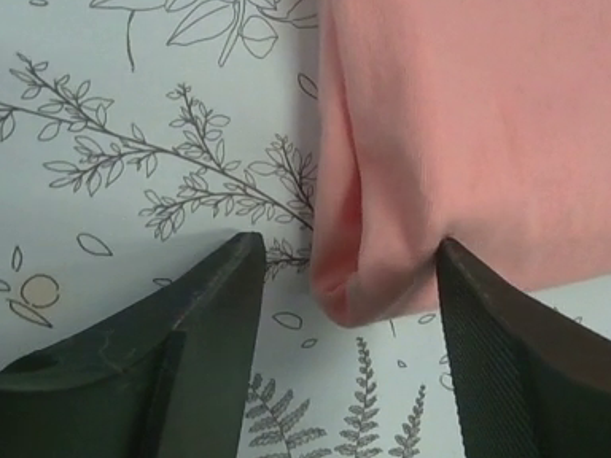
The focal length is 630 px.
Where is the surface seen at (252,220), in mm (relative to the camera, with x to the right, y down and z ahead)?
(-13, -2, 154)

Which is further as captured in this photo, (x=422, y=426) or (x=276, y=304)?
(x=422, y=426)

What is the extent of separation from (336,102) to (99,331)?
7.5 centimetres

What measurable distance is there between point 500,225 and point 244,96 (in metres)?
0.070

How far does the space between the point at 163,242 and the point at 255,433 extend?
0.056 metres

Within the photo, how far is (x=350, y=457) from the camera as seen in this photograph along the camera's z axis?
178 mm

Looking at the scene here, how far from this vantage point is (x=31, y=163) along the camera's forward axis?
13.2 centimetres

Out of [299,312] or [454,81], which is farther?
[299,312]

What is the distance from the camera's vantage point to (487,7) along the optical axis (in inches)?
5.80

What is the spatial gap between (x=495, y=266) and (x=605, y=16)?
0.257 ft

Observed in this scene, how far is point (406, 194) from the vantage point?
0.465ft

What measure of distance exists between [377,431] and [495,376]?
10.2 cm

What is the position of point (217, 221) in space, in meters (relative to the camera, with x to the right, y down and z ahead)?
(-0.021, -0.002, 0.150)

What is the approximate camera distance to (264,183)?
153 mm

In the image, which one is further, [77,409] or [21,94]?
[21,94]

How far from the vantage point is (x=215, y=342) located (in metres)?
0.105

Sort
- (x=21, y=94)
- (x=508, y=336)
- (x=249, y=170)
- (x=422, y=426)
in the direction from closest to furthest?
(x=508, y=336), (x=21, y=94), (x=249, y=170), (x=422, y=426)

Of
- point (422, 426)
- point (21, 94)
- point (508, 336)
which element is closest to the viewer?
point (508, 336)

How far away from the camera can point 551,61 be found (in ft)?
0.520

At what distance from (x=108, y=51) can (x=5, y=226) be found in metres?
0.042

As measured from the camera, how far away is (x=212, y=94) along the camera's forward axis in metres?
0.144

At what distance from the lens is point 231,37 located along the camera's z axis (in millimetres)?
144

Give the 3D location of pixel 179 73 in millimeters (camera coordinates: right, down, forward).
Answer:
(-28, -35, 140)
